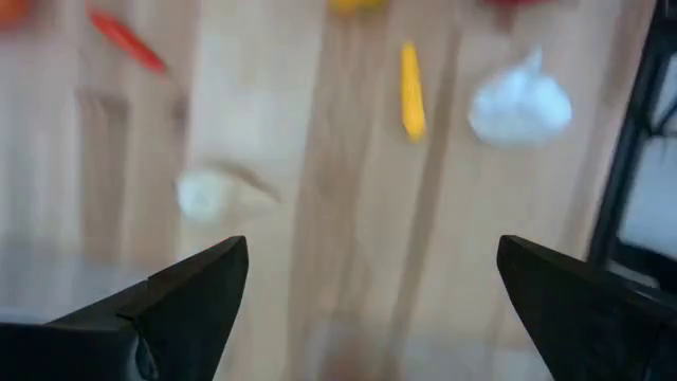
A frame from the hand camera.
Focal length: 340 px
**camera to the yellow chili at (410, 90) distance pls
1) 24 centimeters 2) 44 centimeters 3) 81 centimeters 4) 148 centimeters**
1

**distance left right from fingers to the yellow chili at (410, 90)?
1) 4 centimeters right 2) 4 centimeters left**
1

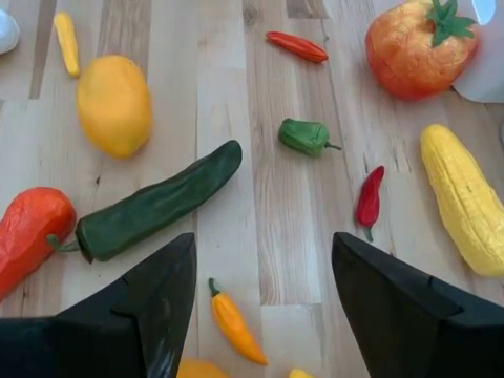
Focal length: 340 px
**camera to the small green pepper at (306, 135) distance pls
1) 26 centimeters 2) 80 centimeters 3) 46 centimeters**
1

**distance left right from fingers to the orange carrot at (3, 252)?
1) 16 centimeters right 2) 16 centimeters left**
2

